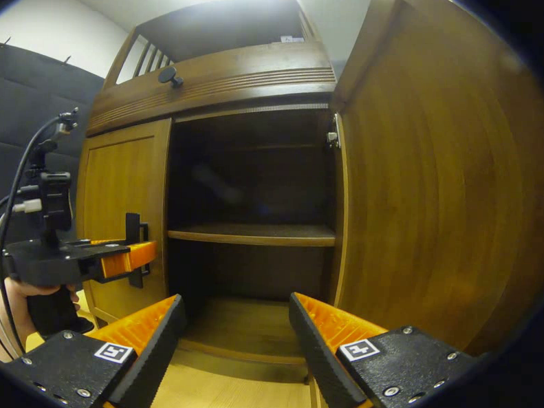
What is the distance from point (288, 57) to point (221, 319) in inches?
24.57

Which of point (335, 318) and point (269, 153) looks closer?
point (335, 318)

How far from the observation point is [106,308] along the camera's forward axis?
0.345 metres

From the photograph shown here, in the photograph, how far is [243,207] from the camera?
0.637 m

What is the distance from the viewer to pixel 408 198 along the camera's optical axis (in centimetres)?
12.8

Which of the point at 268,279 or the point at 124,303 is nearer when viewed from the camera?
the point at 124,303

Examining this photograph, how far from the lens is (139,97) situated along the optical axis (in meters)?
0.337

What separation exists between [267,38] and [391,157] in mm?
787

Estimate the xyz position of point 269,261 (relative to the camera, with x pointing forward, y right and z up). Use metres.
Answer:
(0.655, -0.003, -0.198)

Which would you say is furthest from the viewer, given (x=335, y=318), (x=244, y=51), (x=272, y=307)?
(x=272, y=307)

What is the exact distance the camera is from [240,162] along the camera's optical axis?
25.18 inches

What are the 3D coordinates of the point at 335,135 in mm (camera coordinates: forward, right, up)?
(276, 88, 103)

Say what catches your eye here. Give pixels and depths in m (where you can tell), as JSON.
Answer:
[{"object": "shelf", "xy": [249, 234], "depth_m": 0.302}, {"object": "handle", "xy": [133, 226], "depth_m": 0.286}, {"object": "wooden tabletop", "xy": [222, 399]}]

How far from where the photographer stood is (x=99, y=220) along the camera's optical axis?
1.128ft

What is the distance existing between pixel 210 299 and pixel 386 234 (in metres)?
0.552

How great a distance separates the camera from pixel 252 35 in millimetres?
577

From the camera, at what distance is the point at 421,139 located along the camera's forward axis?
0.348 ft

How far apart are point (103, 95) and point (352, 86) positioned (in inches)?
21.53
